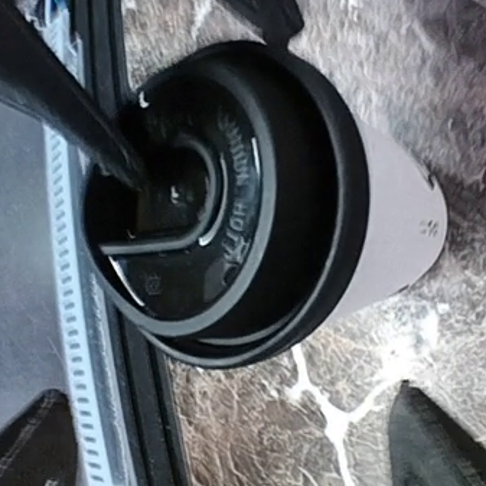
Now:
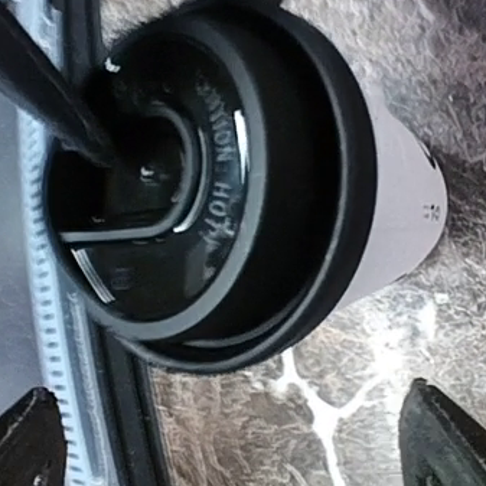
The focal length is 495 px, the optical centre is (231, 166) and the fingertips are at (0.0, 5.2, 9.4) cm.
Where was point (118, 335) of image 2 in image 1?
[148, 331]
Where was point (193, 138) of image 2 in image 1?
[216, 166]
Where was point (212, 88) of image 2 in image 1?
[232, 124]
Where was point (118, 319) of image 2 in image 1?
[149, 318]
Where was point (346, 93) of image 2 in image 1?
[343, 126]
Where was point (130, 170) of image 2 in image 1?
[161, 193]
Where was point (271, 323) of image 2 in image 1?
[280, 323]
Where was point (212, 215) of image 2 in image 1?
[232, 230]
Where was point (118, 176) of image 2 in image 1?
[150, 198]
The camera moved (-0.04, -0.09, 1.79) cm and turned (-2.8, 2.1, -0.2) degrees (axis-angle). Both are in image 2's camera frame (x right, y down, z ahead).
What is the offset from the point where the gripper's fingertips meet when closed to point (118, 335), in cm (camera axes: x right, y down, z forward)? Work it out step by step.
Same point in image 1: (148, 331)
Lens distortion: large, but it mostly cancels out here
Without the rotation = (148, 331) rotated by (2.8, -2.1, 0.2) degrees = (130, 305)
Shift in y = 305 - 335 = -30 px
Pixels from centre = 305 - 166 = 139 px
Depth = (focal length * move down - pixels from centre * move ahead) / shift = (495 * (-0.09) - 139 * 1.79) / (-30) = (-44.55 - 248.81) / (-30) = -293.36 / (-30) = 9.8 cm
Right of the camera: about -2.4 cm
Down from the camera: about 3.5 cm
From the fingertips = (right, down, depth) - fingertips = (-2.4, 3.5, 9.8) - (0.0, 5.2, 9.4) = (-2.4, -1.7, 0.4) cm
If I closed now, would that point be between the fingertips? maybe
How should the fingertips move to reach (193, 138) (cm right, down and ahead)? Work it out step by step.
Same point in image 1: (216, 166)
Lens distortion: small
Without the rotation = (216, 166) rotated by (2.8, -2.1, 0.2) degrees = (198, 142)
Shift in x = 198 - 193 = 5 px, too small to triangulate
Estimated depth: about 9.3 cm
Right of the camera = (x - centre x) * depth / focal length = (193 - 231) * 9.3 / 495 = -0.7 cm
Down from the camera = (y - centre y) * depth / focal length = (138 - 166) * 9.3 / 495 = -0.5 cm
From the fingertips = (right, down, depth) - fingertips = (-0.7, -0.5, 9.3) - (0.0, 5.2, 9.4) = (-0.7, -5.7, -0.1) cm
If I closed now, would that point be between the fingertips? no
